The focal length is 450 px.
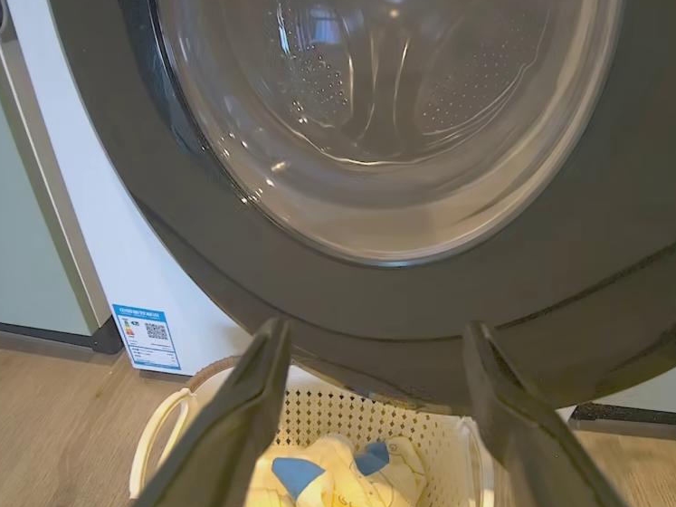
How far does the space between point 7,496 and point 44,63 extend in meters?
0.470

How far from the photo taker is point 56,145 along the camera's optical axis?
17.37 inches

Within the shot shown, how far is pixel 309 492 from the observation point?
0.375 metres

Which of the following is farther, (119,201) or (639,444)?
(639,444)

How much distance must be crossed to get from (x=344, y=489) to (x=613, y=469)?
0.395 meters

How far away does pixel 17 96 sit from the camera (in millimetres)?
427

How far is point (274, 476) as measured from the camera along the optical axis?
16.46 inches

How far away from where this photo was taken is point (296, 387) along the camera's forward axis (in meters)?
0.510

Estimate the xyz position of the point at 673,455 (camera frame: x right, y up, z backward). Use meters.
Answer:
(0.464, -0.280, -0.558)

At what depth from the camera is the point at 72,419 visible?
601 millimetres

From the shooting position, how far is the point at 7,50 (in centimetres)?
40.6

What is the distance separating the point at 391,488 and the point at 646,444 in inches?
15.41

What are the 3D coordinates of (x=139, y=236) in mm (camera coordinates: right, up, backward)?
(-208, 17, -490)

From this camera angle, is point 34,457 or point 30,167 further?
point 34,457

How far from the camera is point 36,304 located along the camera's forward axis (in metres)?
0.585

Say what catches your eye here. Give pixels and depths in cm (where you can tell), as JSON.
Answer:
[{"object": "blue label sticker", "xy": [145, 337], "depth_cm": 58.9}, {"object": "basket", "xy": [378, 412]}]

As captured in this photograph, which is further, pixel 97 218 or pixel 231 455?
pixel 97 218

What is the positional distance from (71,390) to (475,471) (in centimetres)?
55.4
